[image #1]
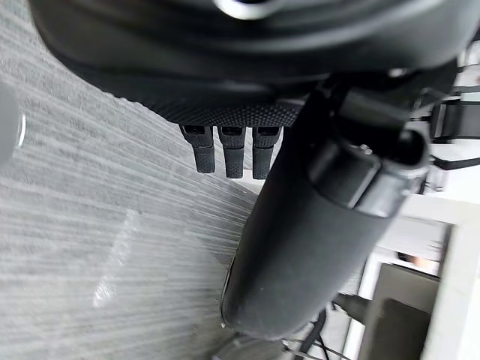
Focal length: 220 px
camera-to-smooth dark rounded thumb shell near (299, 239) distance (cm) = 5
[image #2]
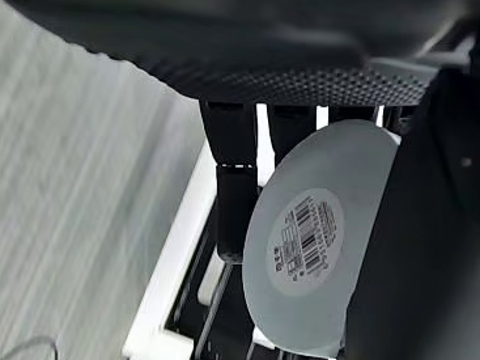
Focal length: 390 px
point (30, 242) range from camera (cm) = 105
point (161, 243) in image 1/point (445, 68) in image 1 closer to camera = point (445, 68) in image 1
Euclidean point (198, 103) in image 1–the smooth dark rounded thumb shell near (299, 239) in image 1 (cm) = 5
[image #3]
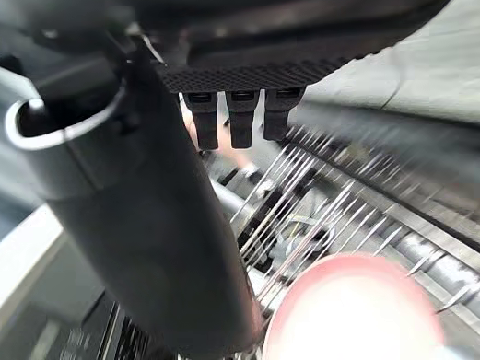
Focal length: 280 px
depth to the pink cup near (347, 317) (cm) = 29
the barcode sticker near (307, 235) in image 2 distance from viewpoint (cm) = 11
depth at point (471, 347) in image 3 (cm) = 19
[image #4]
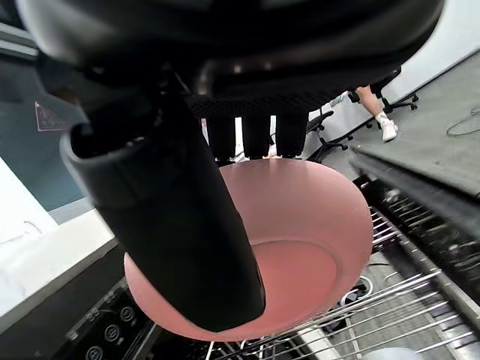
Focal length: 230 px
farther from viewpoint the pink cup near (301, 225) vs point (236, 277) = pink cup near (301, 225)
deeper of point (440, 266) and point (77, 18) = point (440, 266)
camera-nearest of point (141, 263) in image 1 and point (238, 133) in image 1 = point (238, 133) in image 1
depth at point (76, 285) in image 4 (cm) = 23
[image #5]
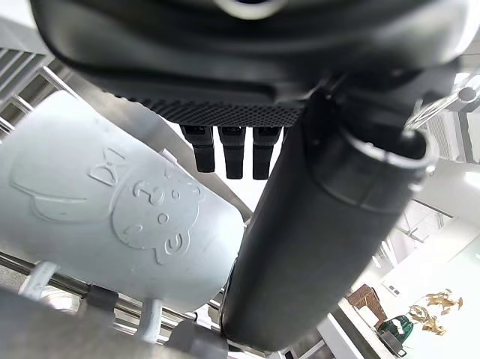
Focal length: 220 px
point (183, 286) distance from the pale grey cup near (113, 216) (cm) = 5
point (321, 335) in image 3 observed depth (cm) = 30
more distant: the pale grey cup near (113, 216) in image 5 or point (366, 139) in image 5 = pale grey cup near (113, 216) in image 5
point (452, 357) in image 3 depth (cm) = 15
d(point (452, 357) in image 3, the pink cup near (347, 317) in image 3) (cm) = 15
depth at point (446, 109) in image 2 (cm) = 4
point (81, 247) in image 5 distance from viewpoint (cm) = 10
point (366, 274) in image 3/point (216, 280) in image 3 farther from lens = point (366, 274) in image 3
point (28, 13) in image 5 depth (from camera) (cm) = 12
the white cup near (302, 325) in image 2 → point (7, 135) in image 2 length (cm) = 97
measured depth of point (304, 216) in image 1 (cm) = 5
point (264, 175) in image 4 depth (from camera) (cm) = 11
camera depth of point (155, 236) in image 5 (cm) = 11
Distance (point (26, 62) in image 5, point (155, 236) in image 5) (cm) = 15
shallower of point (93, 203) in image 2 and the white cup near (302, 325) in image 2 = white cup near (302, 325) in image 2
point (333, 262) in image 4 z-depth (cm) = 12
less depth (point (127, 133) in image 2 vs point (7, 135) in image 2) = point (7, 135) in image 2
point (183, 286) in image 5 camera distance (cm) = 12
